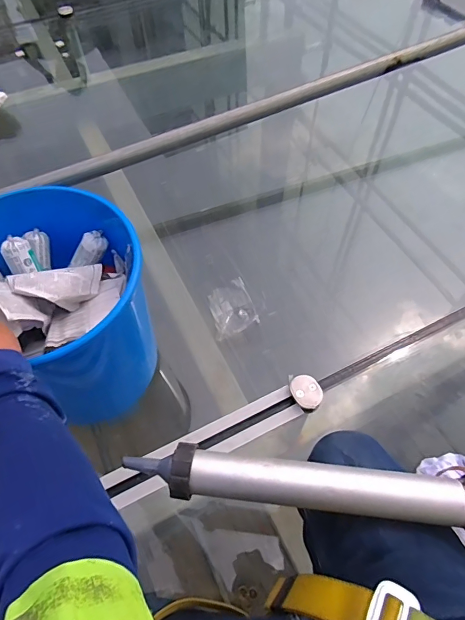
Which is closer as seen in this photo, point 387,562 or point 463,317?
point 387,562

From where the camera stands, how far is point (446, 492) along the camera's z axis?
0.481m

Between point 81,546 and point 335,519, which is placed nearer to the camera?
point 81,546

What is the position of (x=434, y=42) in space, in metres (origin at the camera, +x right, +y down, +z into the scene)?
(0.599, -0.792, 1.226)

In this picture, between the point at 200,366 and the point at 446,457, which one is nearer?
the point at 446,457

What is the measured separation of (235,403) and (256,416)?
0.592 metres

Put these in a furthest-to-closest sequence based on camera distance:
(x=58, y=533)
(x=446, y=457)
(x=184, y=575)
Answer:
(x=184, y=575) → (x=446, y=457) → (x=58, y=533)

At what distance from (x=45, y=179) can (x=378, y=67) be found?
101.5 centimetres

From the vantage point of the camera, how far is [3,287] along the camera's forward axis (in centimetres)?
58.0

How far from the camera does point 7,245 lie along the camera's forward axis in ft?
2.308

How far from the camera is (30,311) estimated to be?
0.579 metres

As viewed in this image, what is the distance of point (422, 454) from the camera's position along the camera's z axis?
0.844m

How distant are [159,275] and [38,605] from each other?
4.893 ft

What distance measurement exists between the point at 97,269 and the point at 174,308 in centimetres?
90.8

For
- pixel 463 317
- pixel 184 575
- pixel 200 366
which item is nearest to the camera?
pixel 463 317

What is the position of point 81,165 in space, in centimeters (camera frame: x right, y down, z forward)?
(-40.1, -38.4, 109.6)

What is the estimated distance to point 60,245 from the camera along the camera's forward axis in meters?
0.808

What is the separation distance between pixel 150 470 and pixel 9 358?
219 mm

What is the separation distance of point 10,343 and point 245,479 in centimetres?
32.3

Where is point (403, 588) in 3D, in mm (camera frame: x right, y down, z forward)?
(190, 310, 462)

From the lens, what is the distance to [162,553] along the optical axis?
1.131m

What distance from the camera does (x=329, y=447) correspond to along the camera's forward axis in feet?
1.935

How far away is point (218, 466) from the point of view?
0.506 metres
